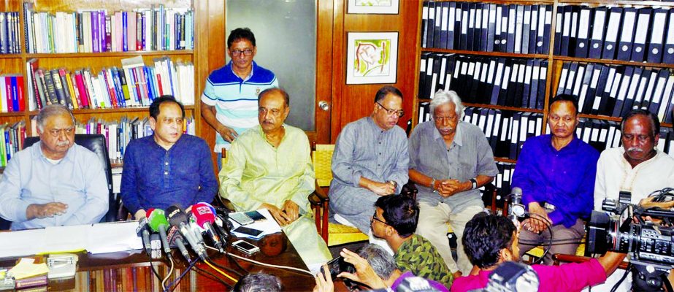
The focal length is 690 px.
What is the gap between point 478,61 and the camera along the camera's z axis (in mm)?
4852

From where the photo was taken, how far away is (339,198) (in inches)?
161

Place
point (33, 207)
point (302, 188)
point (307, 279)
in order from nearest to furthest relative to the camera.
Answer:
point (307, 279)
point (33, 207)
point (302, 188)

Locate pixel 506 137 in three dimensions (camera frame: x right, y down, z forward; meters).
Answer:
(1.20, -0.06, 4.88)

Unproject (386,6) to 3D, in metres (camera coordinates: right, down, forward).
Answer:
(0.36, -1.00, 4.95)

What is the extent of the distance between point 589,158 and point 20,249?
119 inches

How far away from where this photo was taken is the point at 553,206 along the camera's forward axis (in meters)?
3.96

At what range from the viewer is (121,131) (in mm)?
4637

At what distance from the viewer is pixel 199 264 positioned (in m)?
2.70

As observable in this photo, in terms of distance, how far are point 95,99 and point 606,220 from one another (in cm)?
332

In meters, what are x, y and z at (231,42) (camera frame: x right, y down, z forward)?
(-0.68, -0.67, 4.44)

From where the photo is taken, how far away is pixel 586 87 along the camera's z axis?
4.61 m

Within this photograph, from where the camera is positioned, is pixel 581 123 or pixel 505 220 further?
pixel 581 123

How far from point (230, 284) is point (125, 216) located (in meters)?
1.36

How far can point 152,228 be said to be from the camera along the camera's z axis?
2.82 meters

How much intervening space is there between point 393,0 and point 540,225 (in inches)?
77.8

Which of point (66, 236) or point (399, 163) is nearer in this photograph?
point (66, 236)

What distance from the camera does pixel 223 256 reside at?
109 inches

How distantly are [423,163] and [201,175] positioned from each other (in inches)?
55.3

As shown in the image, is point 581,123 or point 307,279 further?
point 581,123

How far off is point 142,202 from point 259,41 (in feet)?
5.30

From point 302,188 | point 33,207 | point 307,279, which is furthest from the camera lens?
point 302,188

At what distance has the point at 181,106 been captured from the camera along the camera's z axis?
12.0 ft
